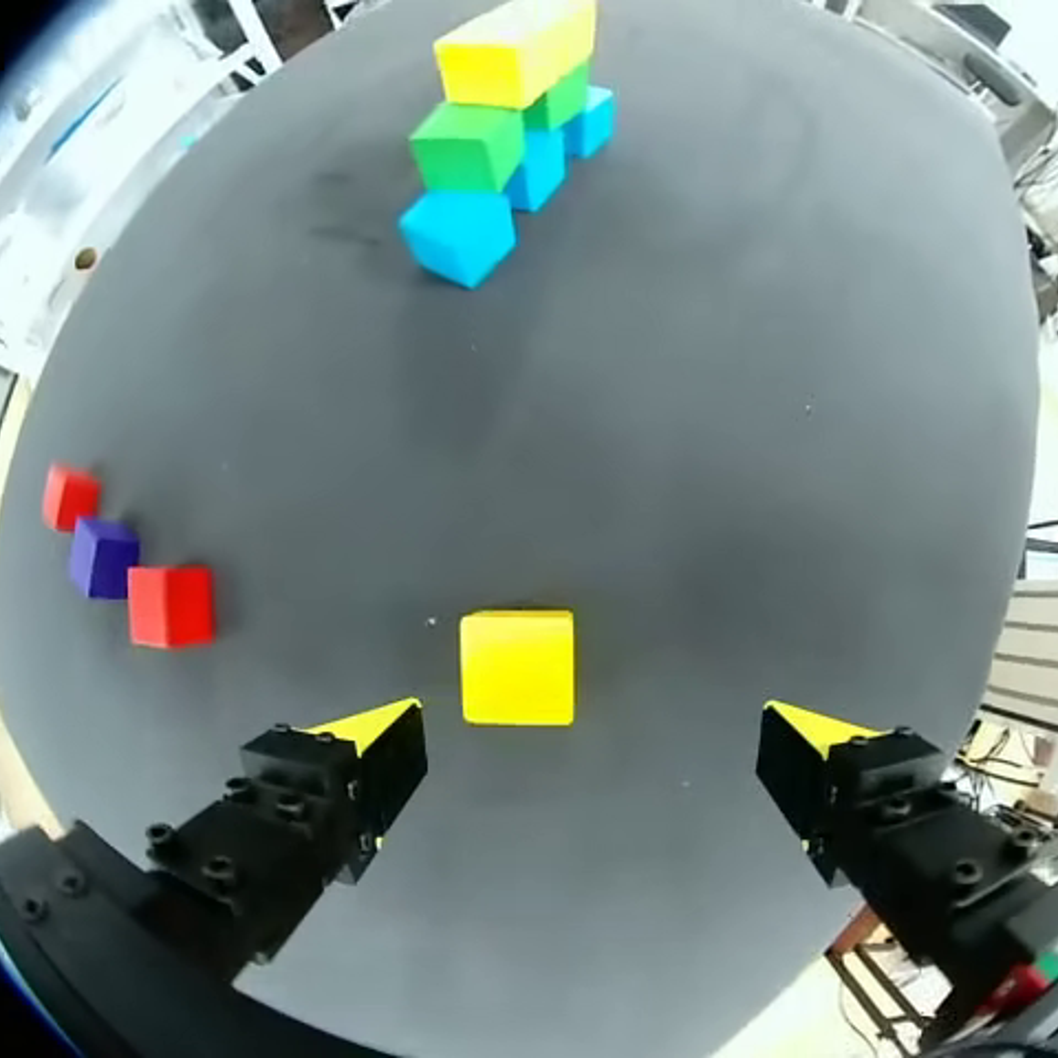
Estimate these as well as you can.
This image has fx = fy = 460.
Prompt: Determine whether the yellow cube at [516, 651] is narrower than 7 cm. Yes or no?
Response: Yes.

